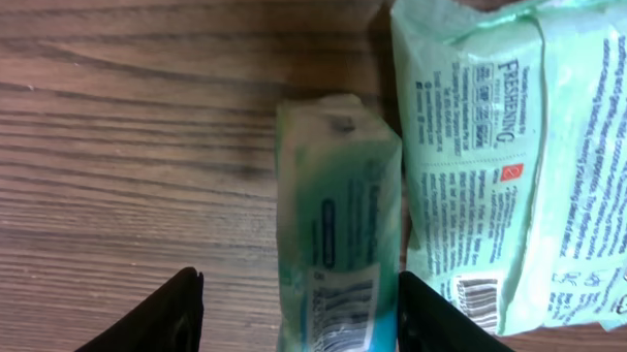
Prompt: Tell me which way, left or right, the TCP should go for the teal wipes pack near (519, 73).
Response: The teal wipes pack near (519, 73)? right.

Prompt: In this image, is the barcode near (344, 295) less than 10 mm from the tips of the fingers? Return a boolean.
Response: false

